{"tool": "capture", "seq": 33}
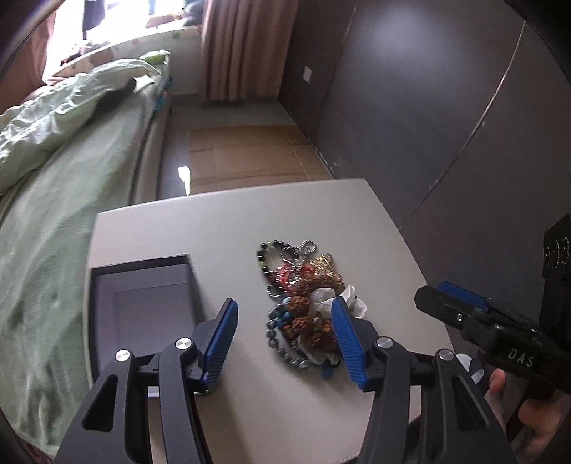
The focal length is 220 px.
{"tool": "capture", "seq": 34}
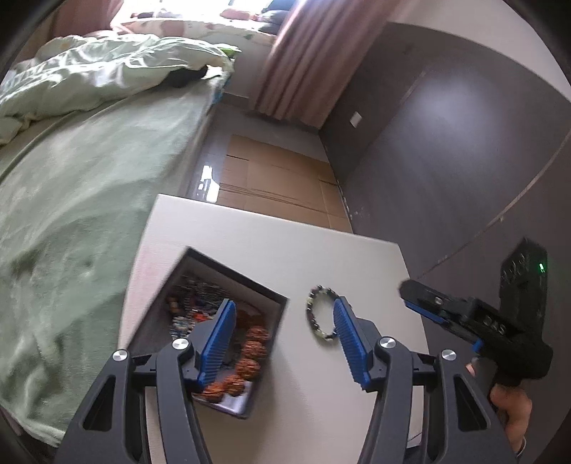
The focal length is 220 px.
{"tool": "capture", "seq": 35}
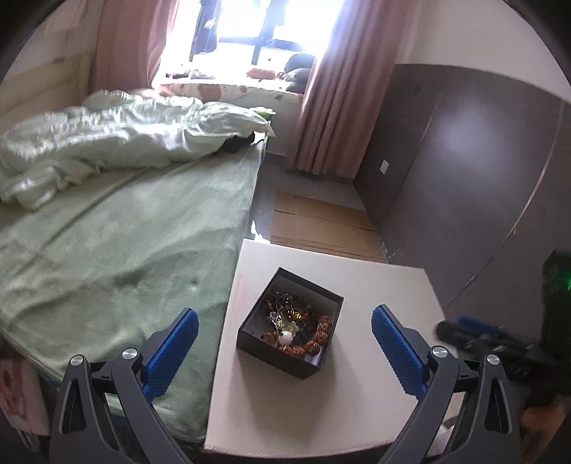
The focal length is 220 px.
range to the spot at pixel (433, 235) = 85 cm.
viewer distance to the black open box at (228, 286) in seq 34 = 20 cm.
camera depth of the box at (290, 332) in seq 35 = 27 cm.
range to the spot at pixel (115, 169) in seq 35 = 52 cm.
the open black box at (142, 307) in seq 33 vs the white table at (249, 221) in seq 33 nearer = The open black box.
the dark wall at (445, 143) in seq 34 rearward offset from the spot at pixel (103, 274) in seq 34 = 42 cm.
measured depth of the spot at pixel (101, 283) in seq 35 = 27 cm.
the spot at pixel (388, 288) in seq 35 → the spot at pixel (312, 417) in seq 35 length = 30 cm.
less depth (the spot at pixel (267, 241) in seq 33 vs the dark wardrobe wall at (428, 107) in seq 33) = The spot at pixel (267, 241) in seq 33.
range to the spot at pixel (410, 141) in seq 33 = 58 cm.
